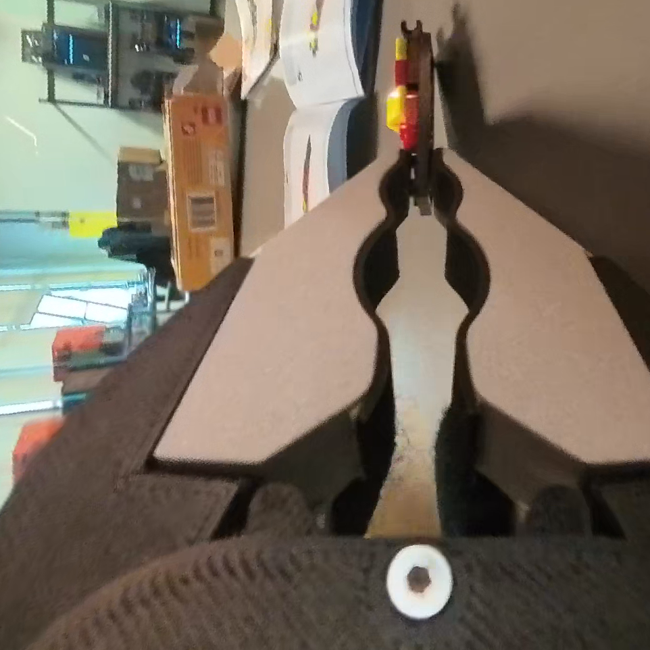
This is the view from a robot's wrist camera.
Point (427,8) vs point (162,361): is the first one farther from the camera? Answer yes or no. Answer: Yes.
Tell me how much more distant point (432,498) is than point (408,552). Answer: Around 11.5 centimeters.
Determine whether point (365,344) is located at a distance greater than 12 centimeters from the camera. Answer yes or no. Answer: No.
Could you work out the distance between point (432,498) and point (261,85)? Answer: Around 32.6 centimeters.
camera to point (261,85) distance pls Answer: Around 39.0 centimeters.
Let me know the depth of point (465,517). Answer: Around 15.4 centimeters.
